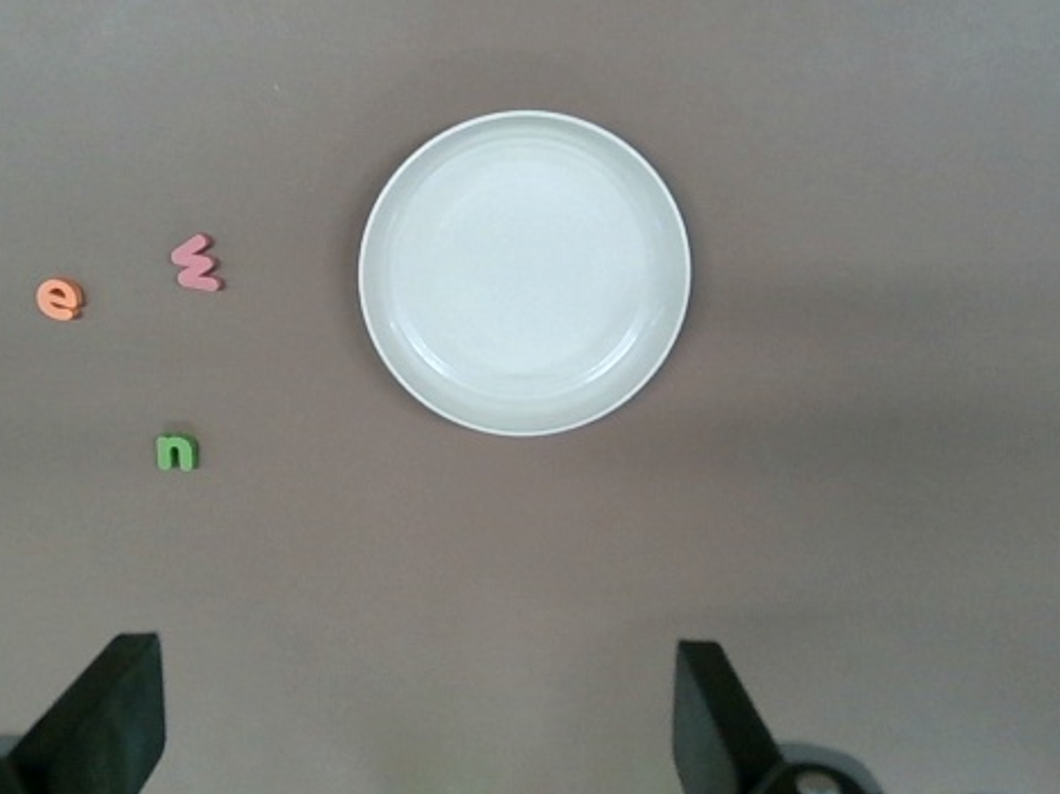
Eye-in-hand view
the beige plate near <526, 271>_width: 20.1 cm
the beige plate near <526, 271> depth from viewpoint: 54.2 cm
